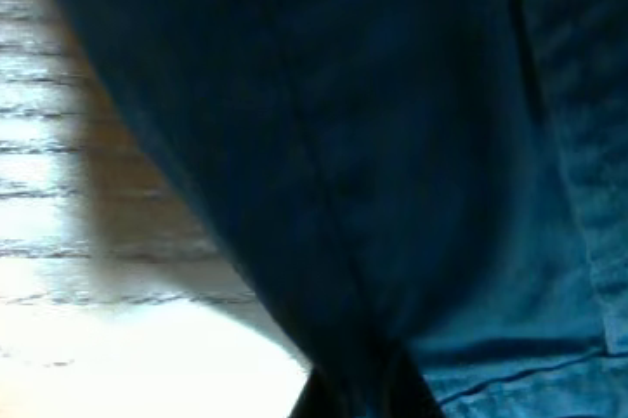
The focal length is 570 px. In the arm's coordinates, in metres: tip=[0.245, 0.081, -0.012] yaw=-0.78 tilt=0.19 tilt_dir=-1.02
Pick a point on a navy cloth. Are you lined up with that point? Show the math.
Navy cloth: pixel (517, 101)
Where the gripper would land: (352, 360)
Error right in the image ≈ 0.027 m
Error up in the image ≈ 0.045 m
Image right, in the arm's axes = (cos(yaw), sin(yaw)) = (cos(-0.78), sin(-0.78)) = (0.711, -0.703)
Image up, in the arm's axes = (-sin(yaw), cos(yaw)) = (0.703, 0.711)
Move = error right · image right + error up · image up = 0.027 · (0.711, -0.703) + 0.045 · (0.703, 0.711) = (0.051, 0.013) m
New position = tip + move = (0.245, 0.081) + (0.051, 0.013) = (0.296, 0.094) m
Distance to move = √(0.051² + 0.013²) = 0.053 m
Lined up (within 0.02 m)? 0.053 ≥ 0.02, so no
